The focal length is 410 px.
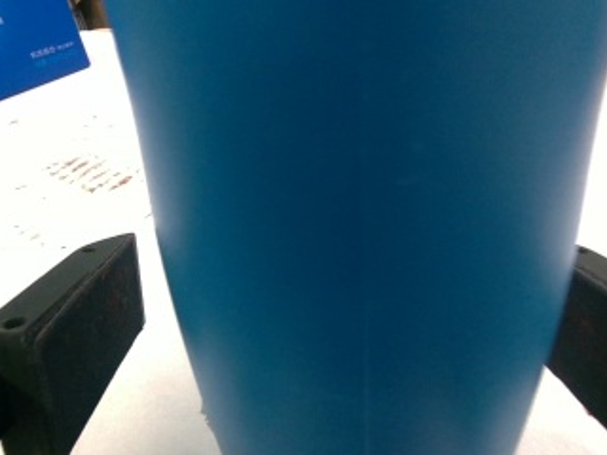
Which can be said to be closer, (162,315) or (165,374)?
(165,374)

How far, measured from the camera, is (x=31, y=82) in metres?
0.404

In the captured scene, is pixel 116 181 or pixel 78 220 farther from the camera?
pixel 116 181

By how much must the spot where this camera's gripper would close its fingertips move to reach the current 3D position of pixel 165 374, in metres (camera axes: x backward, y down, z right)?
(-0.020, 0.042, -0.049)

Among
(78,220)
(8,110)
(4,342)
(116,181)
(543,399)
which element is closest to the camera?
(4,342)

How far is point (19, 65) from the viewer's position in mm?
391

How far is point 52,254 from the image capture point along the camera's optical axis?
7.37 inches

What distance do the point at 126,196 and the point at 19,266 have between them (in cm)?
6.2

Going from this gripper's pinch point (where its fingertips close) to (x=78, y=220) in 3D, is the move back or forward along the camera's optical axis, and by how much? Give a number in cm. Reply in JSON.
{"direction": "forward", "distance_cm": 9.5}

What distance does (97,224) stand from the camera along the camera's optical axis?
0.203 meters

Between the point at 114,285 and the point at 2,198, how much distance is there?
0.211 m

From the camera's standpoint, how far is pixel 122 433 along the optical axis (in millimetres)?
118

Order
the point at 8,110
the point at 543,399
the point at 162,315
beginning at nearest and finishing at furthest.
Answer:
the point at 543,399
the point at 162,315
the point at 8,110

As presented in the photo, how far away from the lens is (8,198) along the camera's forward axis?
23.4 centimetres

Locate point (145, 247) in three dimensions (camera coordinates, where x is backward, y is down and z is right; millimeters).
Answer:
(-185, 9, -72)

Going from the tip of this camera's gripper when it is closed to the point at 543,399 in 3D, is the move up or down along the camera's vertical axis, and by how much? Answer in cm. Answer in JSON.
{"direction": "down", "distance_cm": 4.1}

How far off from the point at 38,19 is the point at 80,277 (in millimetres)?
446

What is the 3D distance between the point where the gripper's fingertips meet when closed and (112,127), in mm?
253

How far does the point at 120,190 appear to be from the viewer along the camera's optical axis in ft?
0.749

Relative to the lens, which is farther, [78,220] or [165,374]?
[78,220]

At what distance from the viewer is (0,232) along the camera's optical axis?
20.6 cm

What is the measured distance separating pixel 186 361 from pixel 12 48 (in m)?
0.406

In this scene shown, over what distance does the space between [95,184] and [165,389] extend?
0.154 m

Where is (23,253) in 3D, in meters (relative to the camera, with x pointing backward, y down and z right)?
(-0.190, 0.012, -0.134)

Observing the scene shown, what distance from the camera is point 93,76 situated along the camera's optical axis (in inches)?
16.50

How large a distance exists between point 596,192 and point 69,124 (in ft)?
1.144

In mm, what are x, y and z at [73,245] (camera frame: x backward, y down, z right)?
(-192, 9, -110)
